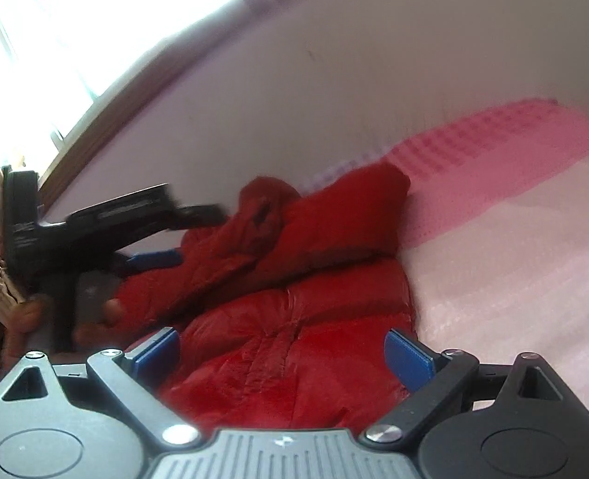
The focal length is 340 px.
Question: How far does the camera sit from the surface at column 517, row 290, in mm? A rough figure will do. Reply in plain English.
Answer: The surface at column 517, row 290 sits about 208 mm away.

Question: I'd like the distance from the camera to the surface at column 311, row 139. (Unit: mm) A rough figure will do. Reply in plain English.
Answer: It's about 616 mm away.

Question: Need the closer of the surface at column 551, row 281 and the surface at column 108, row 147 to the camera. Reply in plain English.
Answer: It looks like the surface at column 551, row 281 is nearer.

